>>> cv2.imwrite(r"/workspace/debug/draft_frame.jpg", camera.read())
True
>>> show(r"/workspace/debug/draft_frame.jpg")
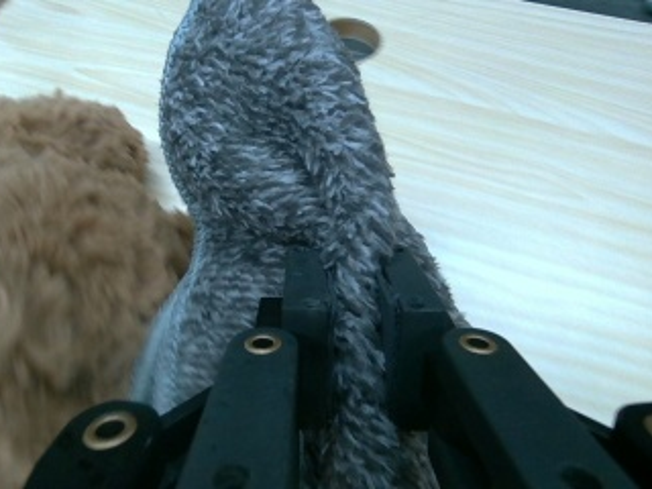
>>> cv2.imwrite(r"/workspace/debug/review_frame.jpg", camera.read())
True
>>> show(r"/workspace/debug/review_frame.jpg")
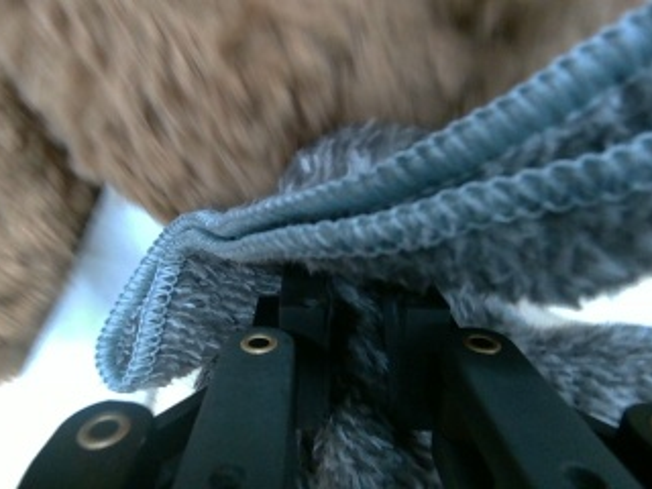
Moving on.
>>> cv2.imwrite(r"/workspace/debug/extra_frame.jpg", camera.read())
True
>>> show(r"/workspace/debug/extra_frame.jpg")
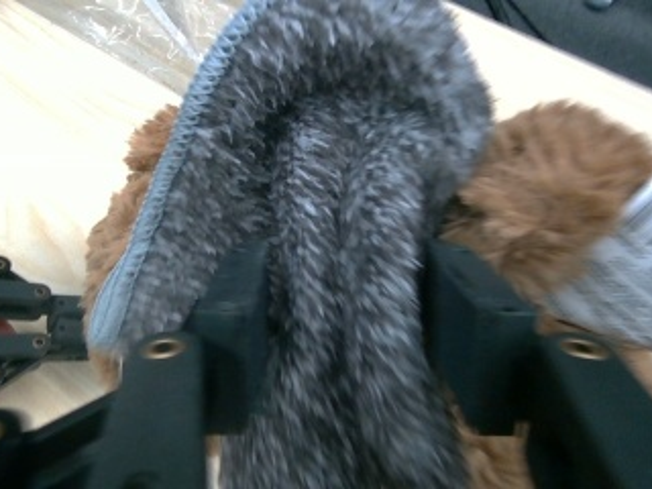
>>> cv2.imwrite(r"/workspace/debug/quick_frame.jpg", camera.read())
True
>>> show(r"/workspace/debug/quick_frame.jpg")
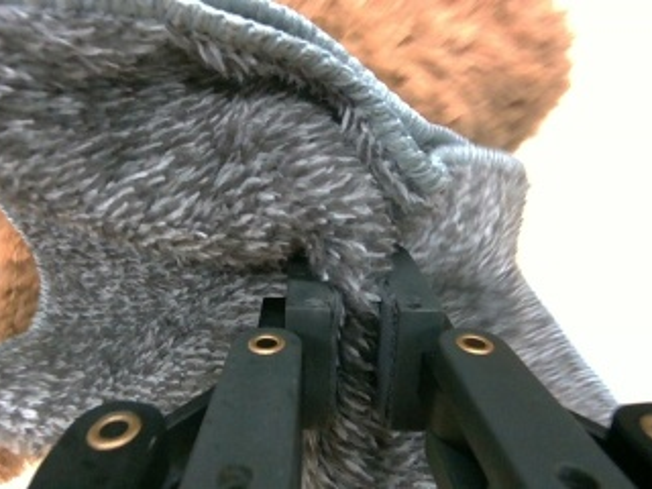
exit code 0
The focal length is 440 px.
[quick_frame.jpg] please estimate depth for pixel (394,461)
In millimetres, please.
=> 91
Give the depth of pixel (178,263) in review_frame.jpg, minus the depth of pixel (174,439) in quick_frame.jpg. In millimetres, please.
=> 38
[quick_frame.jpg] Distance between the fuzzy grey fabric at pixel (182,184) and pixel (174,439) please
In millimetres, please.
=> 49
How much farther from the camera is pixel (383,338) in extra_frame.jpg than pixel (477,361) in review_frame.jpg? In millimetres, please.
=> 20
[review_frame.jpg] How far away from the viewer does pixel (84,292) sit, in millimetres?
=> 146
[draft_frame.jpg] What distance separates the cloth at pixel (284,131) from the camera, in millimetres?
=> 108
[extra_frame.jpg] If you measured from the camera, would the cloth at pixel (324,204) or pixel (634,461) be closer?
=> pixel (634,461)
